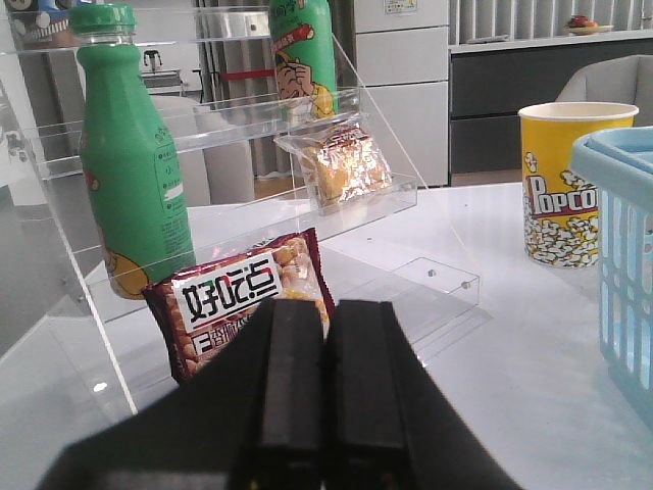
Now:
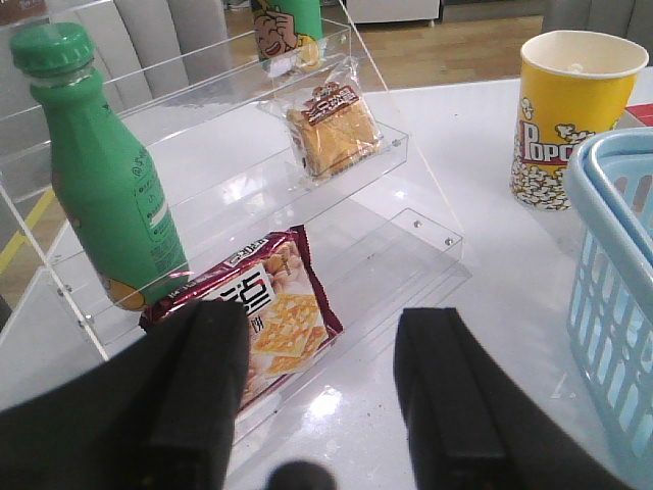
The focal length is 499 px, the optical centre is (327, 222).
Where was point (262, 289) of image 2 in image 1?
[270, 279]
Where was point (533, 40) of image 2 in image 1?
[529, 107]
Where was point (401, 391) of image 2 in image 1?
on the gripper
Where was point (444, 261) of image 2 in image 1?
[460, 306]
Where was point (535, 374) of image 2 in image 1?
[572, 397]
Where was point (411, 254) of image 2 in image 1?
[427, 303]
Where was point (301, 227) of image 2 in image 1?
[312, 229]
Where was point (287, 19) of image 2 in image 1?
[305, 70]
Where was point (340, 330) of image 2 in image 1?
hidden
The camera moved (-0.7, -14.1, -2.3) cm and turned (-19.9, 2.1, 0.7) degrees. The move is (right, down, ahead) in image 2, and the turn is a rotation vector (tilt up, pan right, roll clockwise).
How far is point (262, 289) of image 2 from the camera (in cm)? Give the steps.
Same point in image 1: (270, 279)
Lens distortion: small
Without the rotation = (270, 279) rotated by (19.9, -2.1, -0.7) degrees = (249, 104)
Parallax in y = 104 - 289 = -185 px
Pixels from centre = 104 - 222 = -118 px
Depth = (focal length × move down - pixels from centre × move ahead) / parallax = (499 × (-14.1) - (-118) × (-2.3)) / (-185) = (-7035.9 - 271.4) / (-185) = -7307.3 / (-185) = 39.5 cm
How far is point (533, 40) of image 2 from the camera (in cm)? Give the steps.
Same point in image 1: (529, 107)
Lens distortion: small
Without the rotation = (529, 107) rotated by (19.9, -2.1, -0.7) degrees = (535, -100)
Parallax in y = -100 - 40 = -140 px
Pixels from centre = -100 - 222 = -322 px
Depth = (focal length × move down - pixels from centre × move ahead) / parallax = (499 × (-14.1) - (-322) × (-2.3)) / (-140) = (-7035.9 - 740.6) / (-140) = -7776.5 / (-140) = 55.5 cm
